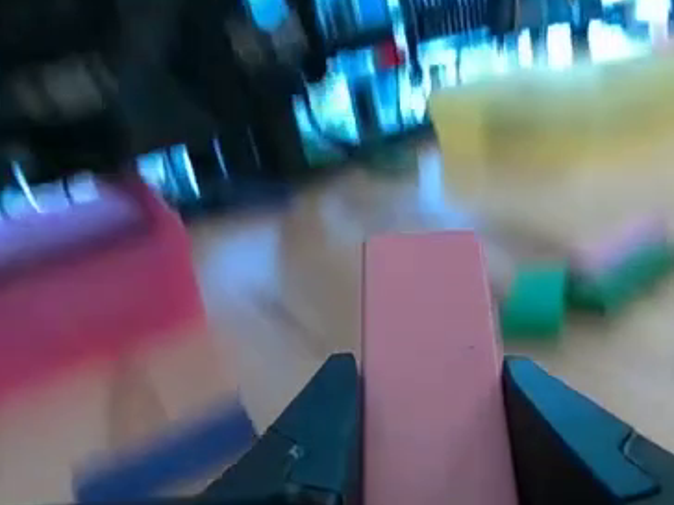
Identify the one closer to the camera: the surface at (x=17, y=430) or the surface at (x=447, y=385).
the surface at (x=447, y=385)
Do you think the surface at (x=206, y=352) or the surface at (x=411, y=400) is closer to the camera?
the surface at (x=411, y=400)
